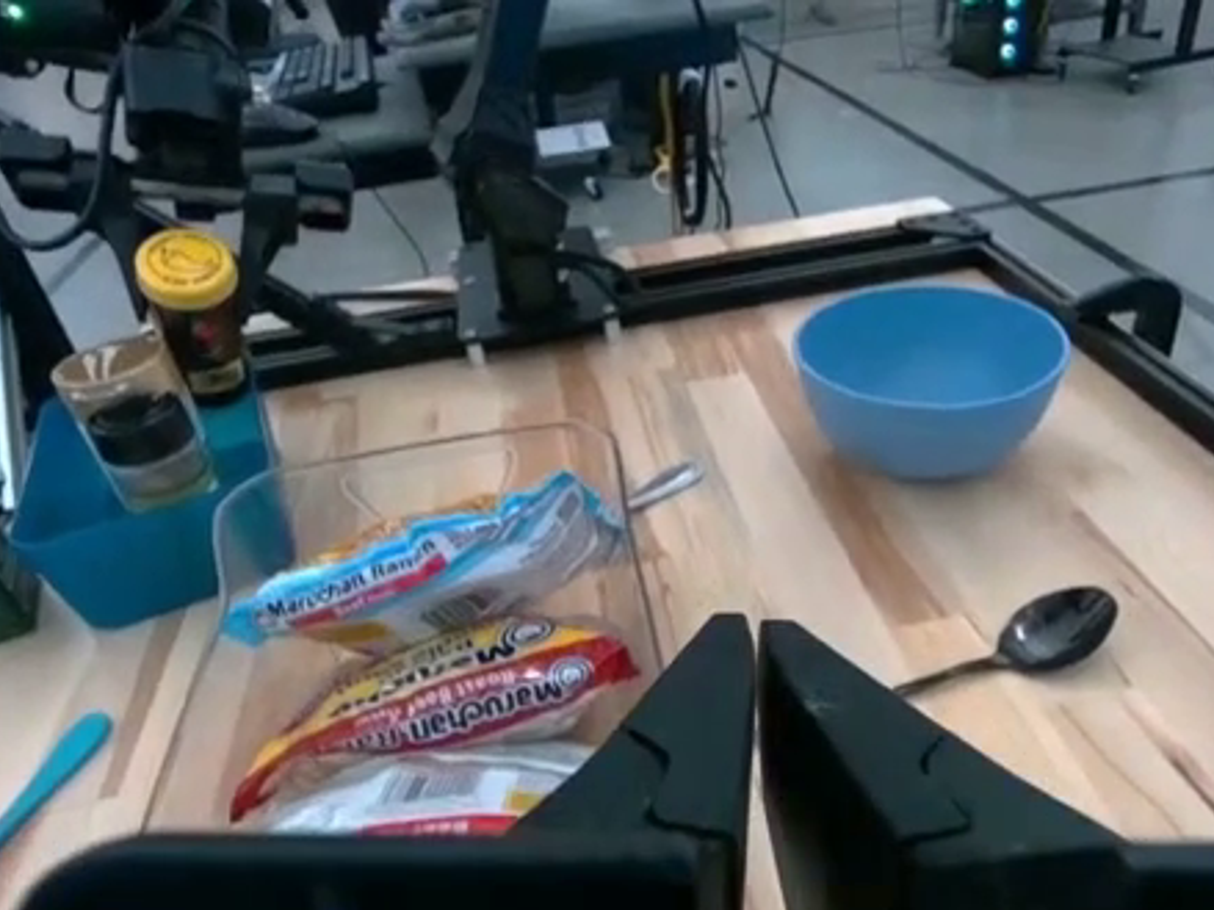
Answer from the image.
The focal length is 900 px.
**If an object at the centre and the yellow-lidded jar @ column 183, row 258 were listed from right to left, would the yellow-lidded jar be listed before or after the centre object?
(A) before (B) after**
(B)

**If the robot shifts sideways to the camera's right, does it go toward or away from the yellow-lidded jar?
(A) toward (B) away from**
(B)

